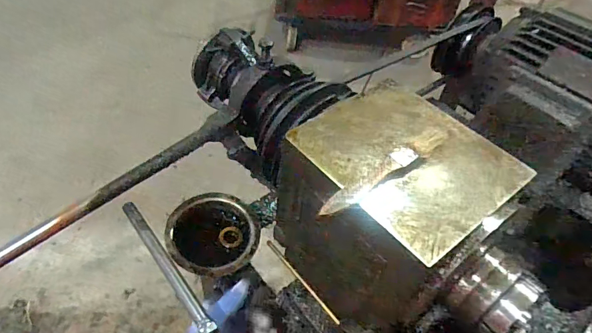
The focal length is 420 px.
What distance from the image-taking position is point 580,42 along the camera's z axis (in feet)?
1.87

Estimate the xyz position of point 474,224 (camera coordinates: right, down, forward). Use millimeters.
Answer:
(142, 46, 356)

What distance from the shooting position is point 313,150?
1.281 feet

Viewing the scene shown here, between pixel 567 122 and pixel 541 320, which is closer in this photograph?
pixel 541 320

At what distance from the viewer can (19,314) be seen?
1227 mm

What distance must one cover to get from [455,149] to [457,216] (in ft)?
0.25

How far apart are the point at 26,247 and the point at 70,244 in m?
1.06

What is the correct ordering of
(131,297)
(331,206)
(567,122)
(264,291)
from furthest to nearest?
(131,297) → (264,291) → (567,122) → (331,206)

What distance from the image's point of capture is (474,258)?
38.5 centimetres

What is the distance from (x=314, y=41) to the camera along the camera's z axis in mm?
2213

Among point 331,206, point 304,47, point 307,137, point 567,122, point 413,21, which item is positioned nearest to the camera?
point 331,206

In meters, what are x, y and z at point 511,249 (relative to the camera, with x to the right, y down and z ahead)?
(0.295, 0.113, 0.618)

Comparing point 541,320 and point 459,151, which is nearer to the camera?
point 459,151

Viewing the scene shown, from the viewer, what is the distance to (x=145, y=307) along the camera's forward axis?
4.289 ft

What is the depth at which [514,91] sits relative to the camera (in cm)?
54.7

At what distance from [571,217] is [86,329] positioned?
1.25 metres

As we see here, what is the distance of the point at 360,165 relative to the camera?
382 millimetres

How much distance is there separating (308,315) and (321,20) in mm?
1841

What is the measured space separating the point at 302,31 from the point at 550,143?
185.2 cm

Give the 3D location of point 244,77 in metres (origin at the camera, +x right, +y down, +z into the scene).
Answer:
(-0.066, -0.113, 0.518)

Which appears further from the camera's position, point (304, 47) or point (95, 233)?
point (304, 47)

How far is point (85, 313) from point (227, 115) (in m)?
1.04

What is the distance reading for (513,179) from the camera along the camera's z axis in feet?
1.26
